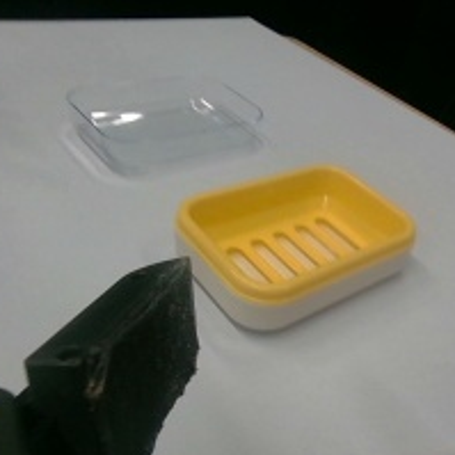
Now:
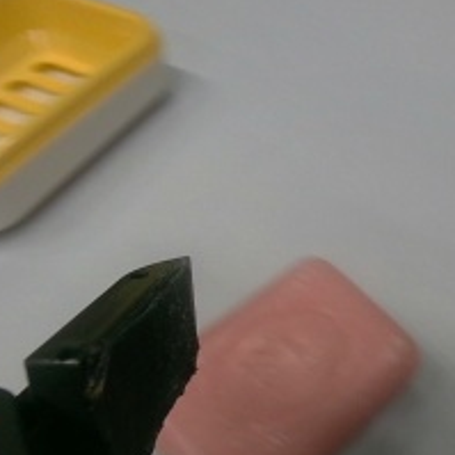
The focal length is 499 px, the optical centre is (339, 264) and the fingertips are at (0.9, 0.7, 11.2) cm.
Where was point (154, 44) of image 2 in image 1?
[411, 240]
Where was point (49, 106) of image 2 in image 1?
[322, 254]
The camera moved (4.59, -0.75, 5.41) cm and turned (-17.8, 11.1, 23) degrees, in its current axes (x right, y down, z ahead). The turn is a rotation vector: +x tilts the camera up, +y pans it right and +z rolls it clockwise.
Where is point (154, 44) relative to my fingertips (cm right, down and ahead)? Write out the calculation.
Same point in image 1: (411, 240)
Lens distortion: small
Without the rotation = (411, 240) rotated by (17.8, -11.1, -23) degrees = (269, 73)
Shift in x = 269 - 154 = 115 px
Pixels from centre = 269 - 339 = -70 px
Depth = (focal length × move right - pixels from centre × move ahead) / shift = (499 × 4.59 - (-70) × 5.41) / 115 = (2290.41 - (-378.7)) / 115 = 2669.11 / 115 = 23.2 cm
Right of the camera = (x - centre x) × depth / focal length = (154 - 339) × 23.2 / 499 = -8.6 cm
Down from the camera = (y - centre y) × depth / focal length = (44 - 264) × 23.2 / 499 = -10.2 cm
From the fingertips = (right, down, depth) - fingertips = (-8.6, -10.2, 23.2) - (0.9, 0.7, 11.2) = (-9.5, -10.9, 12.0) cm
Would the fingertips close on that exact spot? no
